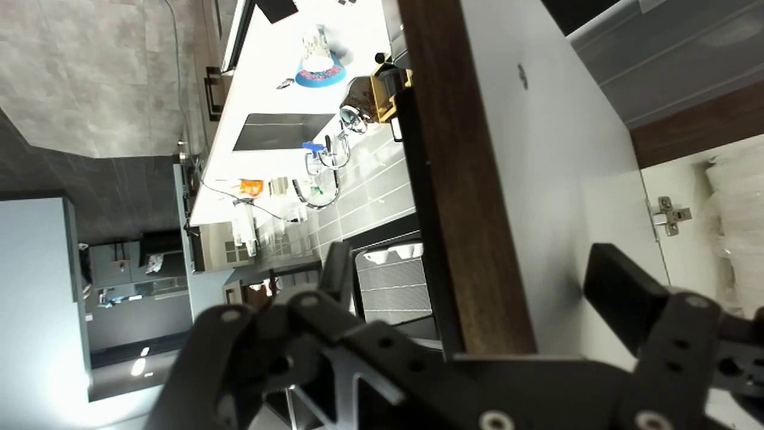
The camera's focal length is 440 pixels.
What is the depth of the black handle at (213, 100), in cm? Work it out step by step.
Physical size: about 27.3 cm
Endpoints: (210, 66), (215, 121)
Size in the image = sqrt((215 - 210)^2 + (121 - 66)^2) = 55 px
Depth = focal length * physical size / size in the image = 440 * 27.3 / 55 = 218.4 cm
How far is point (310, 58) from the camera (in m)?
1.272
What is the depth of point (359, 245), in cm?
143.5
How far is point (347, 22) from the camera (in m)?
1.264
